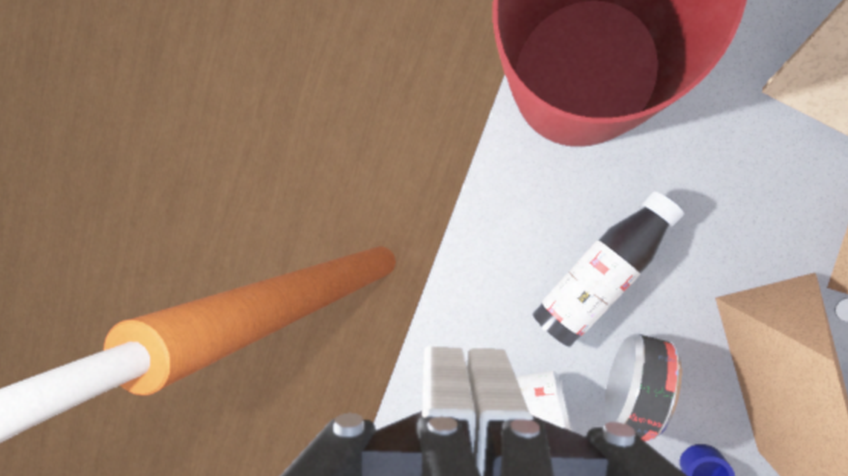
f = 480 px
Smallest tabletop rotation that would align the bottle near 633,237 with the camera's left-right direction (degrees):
52 degrees
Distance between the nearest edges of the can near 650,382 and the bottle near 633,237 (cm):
2.9 centimetres
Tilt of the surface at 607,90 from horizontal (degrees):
0 degrees
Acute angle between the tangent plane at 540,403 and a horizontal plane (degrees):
39 degrees
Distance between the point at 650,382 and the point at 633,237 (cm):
11.5 centimetres
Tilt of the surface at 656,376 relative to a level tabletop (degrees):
32 degrees
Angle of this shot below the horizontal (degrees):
76 degrees
